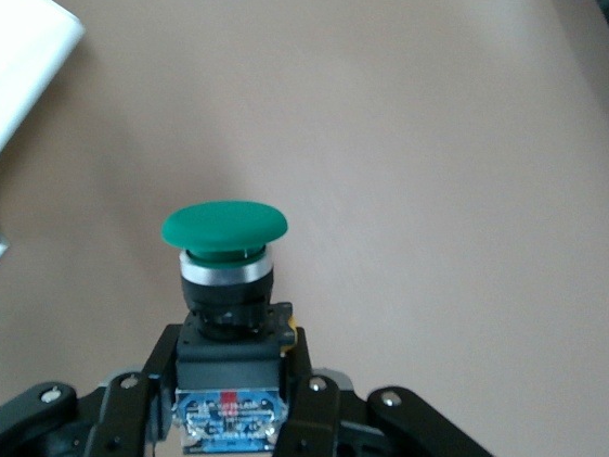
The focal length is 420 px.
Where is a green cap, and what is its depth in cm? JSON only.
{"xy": [227, 232], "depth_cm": 12.6}
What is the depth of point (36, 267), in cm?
39.9
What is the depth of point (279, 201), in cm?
39.5
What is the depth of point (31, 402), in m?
0.106
